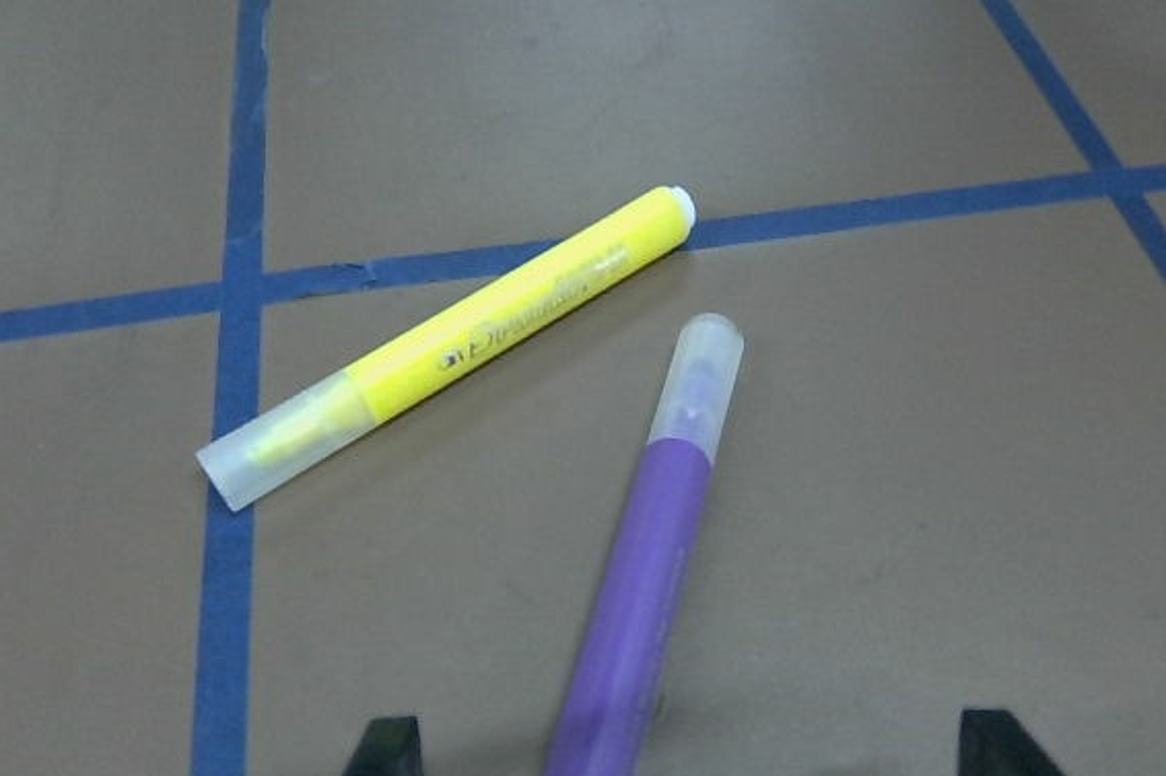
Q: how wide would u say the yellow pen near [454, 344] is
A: 0.015 meters
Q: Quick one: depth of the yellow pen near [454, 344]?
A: 0.215 meters
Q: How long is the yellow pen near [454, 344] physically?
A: 0.129 meters
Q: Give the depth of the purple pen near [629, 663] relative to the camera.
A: 0.179 meters
